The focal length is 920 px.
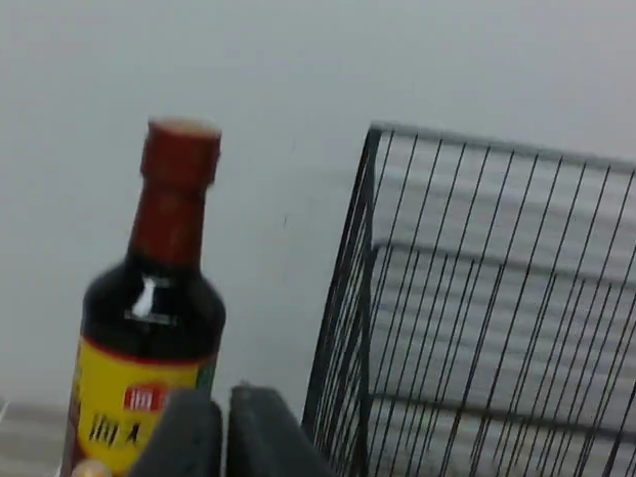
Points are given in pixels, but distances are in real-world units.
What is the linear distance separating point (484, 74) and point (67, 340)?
30.8 cm

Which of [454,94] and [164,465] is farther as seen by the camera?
[454,94]

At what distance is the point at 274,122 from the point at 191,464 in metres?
0.467

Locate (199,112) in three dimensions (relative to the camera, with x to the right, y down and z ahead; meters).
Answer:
(-0.071, -0.076, 0.547)

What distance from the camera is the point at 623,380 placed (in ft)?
1.979

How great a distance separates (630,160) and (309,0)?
0.685ft

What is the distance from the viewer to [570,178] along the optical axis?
568 millimetres

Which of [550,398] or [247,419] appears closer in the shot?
[247,419]

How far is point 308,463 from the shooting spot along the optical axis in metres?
0.095

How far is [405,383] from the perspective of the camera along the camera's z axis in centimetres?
59.9

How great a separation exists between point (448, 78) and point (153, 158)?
242mm

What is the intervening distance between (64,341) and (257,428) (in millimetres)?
517

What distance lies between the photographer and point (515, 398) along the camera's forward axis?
1.976ft

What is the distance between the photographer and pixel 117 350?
0.364 metres

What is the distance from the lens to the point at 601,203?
572 millimetres

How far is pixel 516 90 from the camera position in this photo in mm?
551

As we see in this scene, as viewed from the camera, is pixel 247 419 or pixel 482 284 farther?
pixel 482 284

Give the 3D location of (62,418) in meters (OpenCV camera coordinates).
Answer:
(-0.173, 0.123, 0.618)

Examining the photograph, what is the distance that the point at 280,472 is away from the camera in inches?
3.62

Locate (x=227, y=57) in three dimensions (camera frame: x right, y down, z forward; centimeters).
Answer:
(-5.3, -10.6, 53.8)

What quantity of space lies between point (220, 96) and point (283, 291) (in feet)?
0.424
